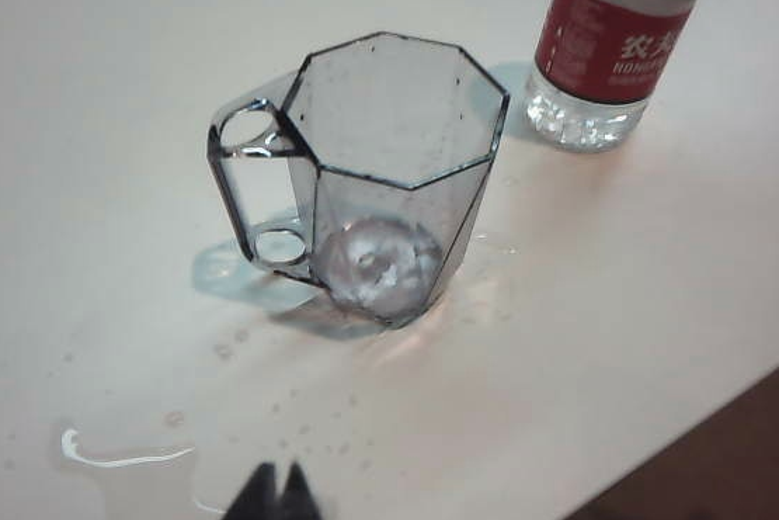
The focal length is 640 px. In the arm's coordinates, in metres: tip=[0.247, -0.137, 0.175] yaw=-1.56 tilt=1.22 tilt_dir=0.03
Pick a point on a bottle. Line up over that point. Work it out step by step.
Bottle: pixel (625, 21)
Spot straight below the gripper: below the image
Gap right in the image ≈ 0.132 m
Gap up in the image ≈ 0.233 m
Image right, in the arm's axes = (cos(yaw), sin(yaw)) = (cos(-1.56), sin(-1.56)) = (0.011, -1.000)
Image up, in the arm's axes = (-sin(yaw), cos(yaw)) = (1.000, 0.011)
Move = gap right * image right + gap up * image up = 0.132 * (0.011, -1.000) + 0.233 * (1.000, 0.011) = (0.234, -0.129) m
Target = tip + move = (0.247, -0.137) + (0.234, -0.129) = (0.481, -0.266) m
Distance to move = sqrt(0.234^2 + (-0.129)^2) = 0.267 m
Lined up already (within 0.02 m)? 0.267 >= 0.02, so no
